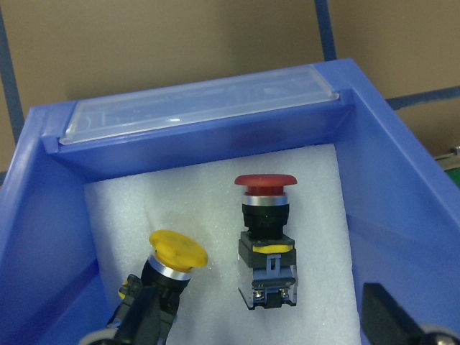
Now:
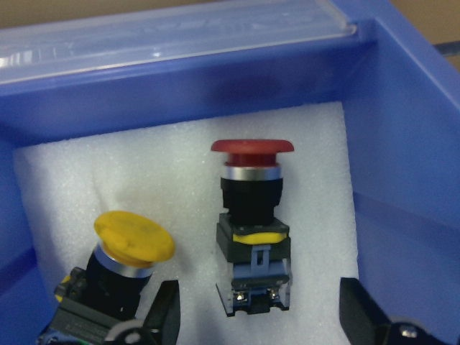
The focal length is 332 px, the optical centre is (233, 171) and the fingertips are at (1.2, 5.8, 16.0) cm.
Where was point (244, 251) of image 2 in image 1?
[261, 259]
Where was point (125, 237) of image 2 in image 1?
[173, 248]
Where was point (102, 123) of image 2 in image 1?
[152, 165]
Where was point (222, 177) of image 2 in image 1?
[243, 204]
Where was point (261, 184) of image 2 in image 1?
[273, 208]
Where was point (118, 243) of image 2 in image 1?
[169, 253]
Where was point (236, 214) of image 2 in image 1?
[254, 231]
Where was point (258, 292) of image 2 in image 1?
[272, 291]
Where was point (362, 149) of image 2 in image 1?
[351, 180]
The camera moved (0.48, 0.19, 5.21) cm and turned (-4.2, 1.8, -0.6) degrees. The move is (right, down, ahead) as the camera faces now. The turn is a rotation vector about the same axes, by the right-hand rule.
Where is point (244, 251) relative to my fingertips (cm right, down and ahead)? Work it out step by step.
Same point in image 1: (261, 259)
Lens distortion: small
Corrected for the turn = (261, 259) rotated by (4.2, -1.8, 0.6) degrees = (249, 233)
Shift in y = 233 - 251 = -18 px
Pixels from centre = 233 - 171 = 62 px
Depth = (focal length · move down - pixels from centre · move ahead) / shift = (332 · 0.19 - 62 · 5.21) / (-18) = (63.08 - 323.02) / (-18) = -259.94 / (-18) = 14.4 cm
Right of the camera = (x - centre x) · depth / focal length = (244 - 233) · 14.4 / 332 = 0.5 cm
Down from the camera = (y - centre y) · depth / focal length = (251 - 171) · 14.4 / 332 = 3.5 cm
Offset = (right, down, depth) - fingertips = (0.5, 3.5, 14.4) - (1.2, 5.8, 16.0) = (-0.7, -2.3, -1.6) cm
If I closed now, would that point be between the fingertips? no
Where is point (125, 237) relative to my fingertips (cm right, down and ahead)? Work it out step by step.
Same point in image 1: (173, 248)
Lens distortion: small
Corrected for the turn = (173, 248) rotated by (4.2, -1.8, 0.6) degrees = (162, 222)
Shift in x = 162 - 125 = 37 px
Pixels from centre = 162 - 233 = -71 px
Depth = (focal length · move right - pixels from centre · move ahead) / shift = (332 · 0.48 - (-71) · 5.21) / 37 = (159.36 - (-369.91)) / 37 = 529.27 / 37 = 14.3 cm
Right of the camera = (x - centre x) · depth / focal length = (125 - 233) · 14.3 / 332 = -4.7 cm
Down from the camera = (y - centre y) · depth / focal length = (237 - 171) · 14.3 / 332 = 2.8 cm
Offset = (right, down, depth) - fingertips = (-4.7, 2.8, 14.3) - (1.2, 5.8, 16.0) = (-5.9, -3.0, -1.7) cm
If I closed now, would that point be between the fingertips? no
